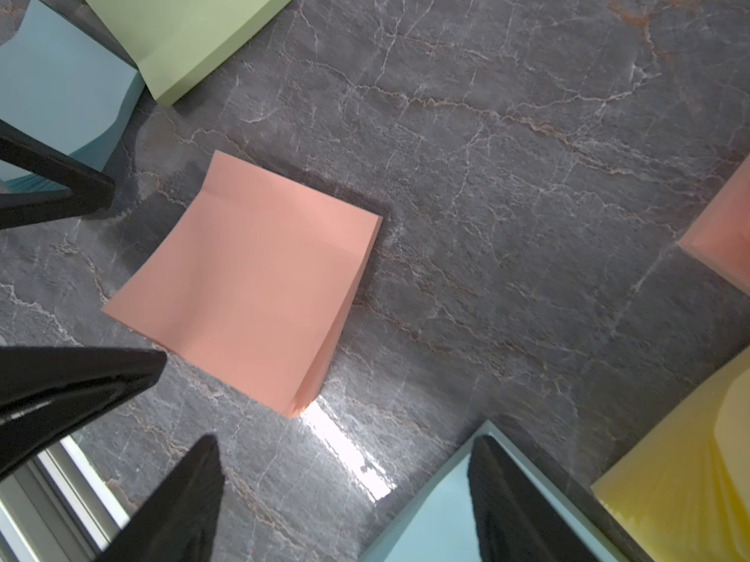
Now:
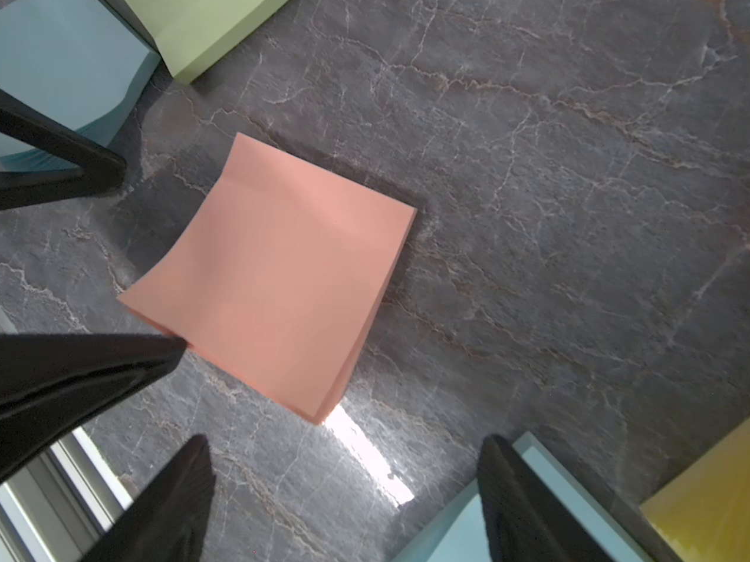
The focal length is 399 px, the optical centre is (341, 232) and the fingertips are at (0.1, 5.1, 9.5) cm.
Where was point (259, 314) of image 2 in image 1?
[237, 318]
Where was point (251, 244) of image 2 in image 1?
[229, 253]
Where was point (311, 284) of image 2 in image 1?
[285, 289]
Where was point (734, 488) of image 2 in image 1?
[667, 462]
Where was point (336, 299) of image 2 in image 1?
[310, 303]
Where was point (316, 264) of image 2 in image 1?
[290, 270]
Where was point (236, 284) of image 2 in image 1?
[216, 291]
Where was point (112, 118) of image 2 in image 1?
[103, 142]
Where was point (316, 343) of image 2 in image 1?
[290, 344]
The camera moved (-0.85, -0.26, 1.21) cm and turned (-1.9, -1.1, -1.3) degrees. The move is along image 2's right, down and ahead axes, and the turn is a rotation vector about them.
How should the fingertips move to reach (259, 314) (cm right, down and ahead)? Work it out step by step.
Same point in image 1: (237, 318)
Lens distortion: small
With the camera's turn undone = (237, 318) rotated by (1.9, 1.1, 1.3) degrees = (244, 302)
Shift in x = 244 - 259 = -15 px
Pixels from centre = 244 - 341 = -97 px
Depth = (focal length * move right - pixels from centre * move ahead) / shift = (399 * (-0.85) - (-97) * 1.21) / (-15) = (-339.15 - (-117.37)) / (-15) = -221.78 / (-15) = 14.8 cm
Right of the camera ≈ -3.1 cm
Down from the camera ≈ 2.8 cm
Offset = (right, down, depth) - fingertips = (-3.1, 2.8, 14.8) - (0.1, 5.1, 9.5) = (-3.2, -2.3, 5.3) cm
Is that point where the fingertips would close? no
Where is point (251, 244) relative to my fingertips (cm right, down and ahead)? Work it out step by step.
Same point in image 1: (229, 253)
Lens distortion: small
With the camera's turn undone = (229, 253) rotated by (1.9, 1.1, 1.3) degrees = (237, 237)
Shift in x = 237 - 251 = -14 px
Pixels from centre = 237 - 341 = -104 px
Depth = (focal length * move right - pixels from centre * move ahead) / shift = (399 * (-0.85) - (-104) * 1.21) / (-14) = (-339.15 - (-125.84)) / (-14) = -213.31 / (-14) = 15.2 cm
Right of the camera = (x - centre x) * depth / focal length = (251 - 341) * 15.2 / 399 = -3.4 cm
Down from the camera = (y - centre y) * depth / focal length = (244 - 232) * 15.2 / 399 = 0.5 cm
Offset = (right, down, depth) - fingertips = (-3.4, 0.5, 15.2) - (0.1, 5.1, 9.5) = (-3.5, -4.6, 5.7) cm
Is that point where the fingertips would close? no
